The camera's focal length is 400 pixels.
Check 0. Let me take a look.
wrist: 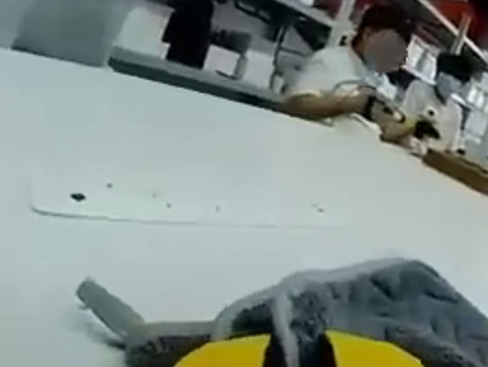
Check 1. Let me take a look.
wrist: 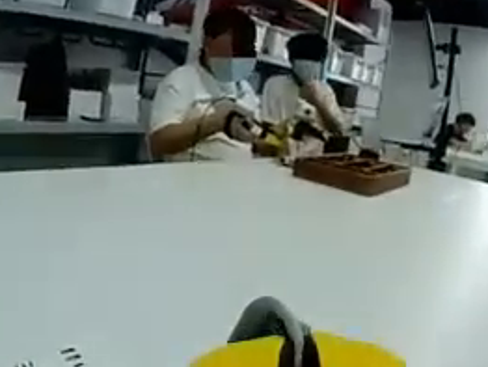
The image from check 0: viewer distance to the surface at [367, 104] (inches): 52.8
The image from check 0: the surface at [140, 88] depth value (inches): 27.5
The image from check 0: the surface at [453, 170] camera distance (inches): 42.2
